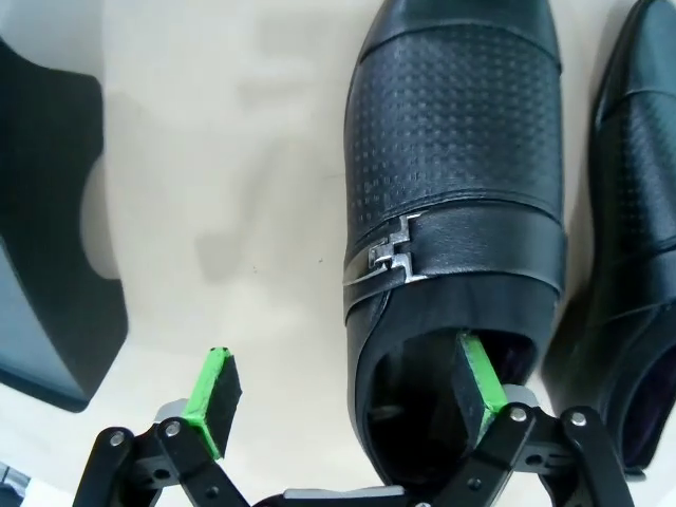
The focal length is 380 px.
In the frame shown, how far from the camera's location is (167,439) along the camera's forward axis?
85 mm

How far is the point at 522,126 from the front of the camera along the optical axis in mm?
121

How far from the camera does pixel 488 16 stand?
120 mm

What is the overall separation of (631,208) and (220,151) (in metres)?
0.20

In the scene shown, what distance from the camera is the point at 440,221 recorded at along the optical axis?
0.12 meters

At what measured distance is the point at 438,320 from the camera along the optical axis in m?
0.12

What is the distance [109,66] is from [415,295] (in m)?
0.20

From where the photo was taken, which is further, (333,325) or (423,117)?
(333,325)

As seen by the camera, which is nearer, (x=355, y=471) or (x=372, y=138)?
(x=372, y=138)

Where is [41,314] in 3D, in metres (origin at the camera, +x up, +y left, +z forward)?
(-0.024, 0.139, 0.140)

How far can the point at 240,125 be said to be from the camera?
17.7cm

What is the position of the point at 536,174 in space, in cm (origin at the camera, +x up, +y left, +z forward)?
(3.1, -6.9, 12.0)

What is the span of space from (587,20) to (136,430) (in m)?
0.43

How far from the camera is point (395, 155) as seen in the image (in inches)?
5.22

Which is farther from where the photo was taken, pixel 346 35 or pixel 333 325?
pixel 333 325

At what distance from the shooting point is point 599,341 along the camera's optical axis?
16.1 cm

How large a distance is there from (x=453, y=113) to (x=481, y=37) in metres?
0.04

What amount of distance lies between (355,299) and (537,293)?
6.5 centimetres

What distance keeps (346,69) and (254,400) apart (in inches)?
8.37

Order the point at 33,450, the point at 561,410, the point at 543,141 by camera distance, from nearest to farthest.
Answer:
1. the point at 543,141
2. the point at 561,410
3. the point at 33,450

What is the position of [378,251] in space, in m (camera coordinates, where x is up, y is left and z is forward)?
(0.004, -0.014, 0.132)

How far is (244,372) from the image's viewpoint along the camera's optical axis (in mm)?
238

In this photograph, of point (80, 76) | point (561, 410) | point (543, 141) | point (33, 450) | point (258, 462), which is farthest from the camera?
point (33, 450)
